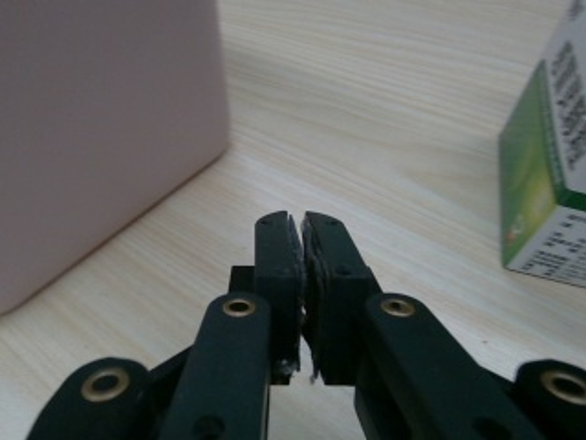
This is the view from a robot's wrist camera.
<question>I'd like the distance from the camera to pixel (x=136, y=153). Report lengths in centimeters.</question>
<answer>15.4 cm</answer>
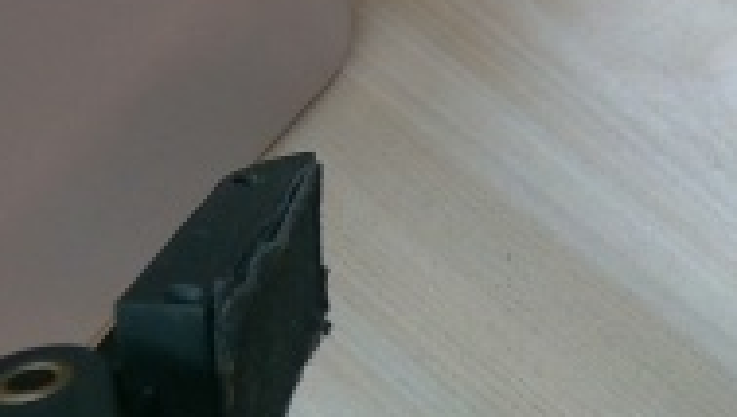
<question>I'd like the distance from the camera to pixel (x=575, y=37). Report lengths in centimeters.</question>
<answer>21.6 cm</answer>
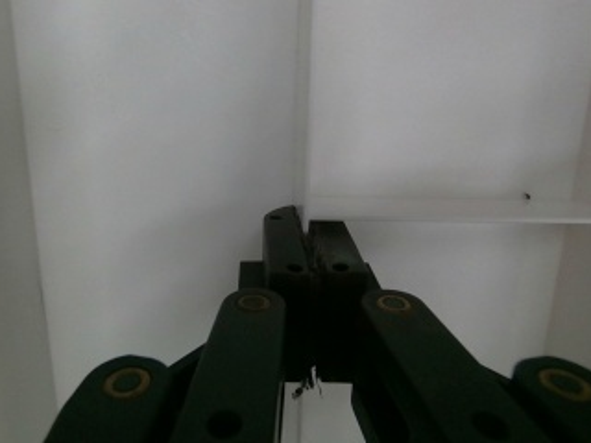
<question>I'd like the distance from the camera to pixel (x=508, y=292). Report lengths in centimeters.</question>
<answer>12.9 cm</answer>
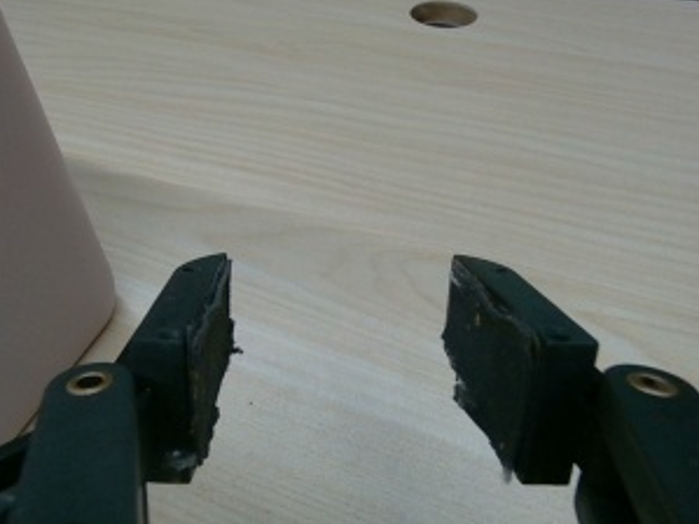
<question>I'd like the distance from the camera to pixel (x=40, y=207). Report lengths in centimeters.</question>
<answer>13.8 cm</answer>
